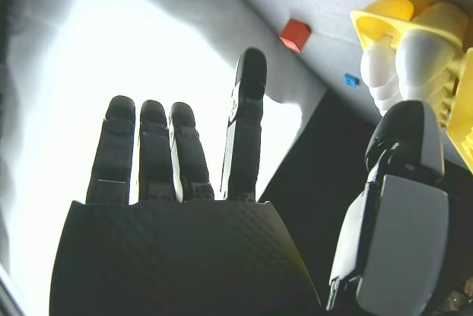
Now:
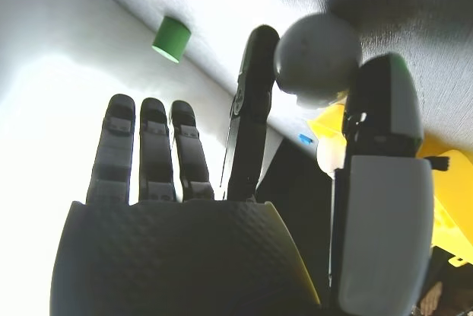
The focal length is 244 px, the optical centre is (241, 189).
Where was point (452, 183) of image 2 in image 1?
out of view
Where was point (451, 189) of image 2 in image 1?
out of view
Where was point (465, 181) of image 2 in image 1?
out of view
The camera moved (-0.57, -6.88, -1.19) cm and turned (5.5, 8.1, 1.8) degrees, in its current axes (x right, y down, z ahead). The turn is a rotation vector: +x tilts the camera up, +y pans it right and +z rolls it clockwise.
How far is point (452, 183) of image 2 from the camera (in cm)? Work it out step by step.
In image 1: out of view, so can't triangulate
Estimated depth: about 19.0 cm
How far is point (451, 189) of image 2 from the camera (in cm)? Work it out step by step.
In image 1: out of view, so can't triangulate
Estimated depth: about 18.9 cm
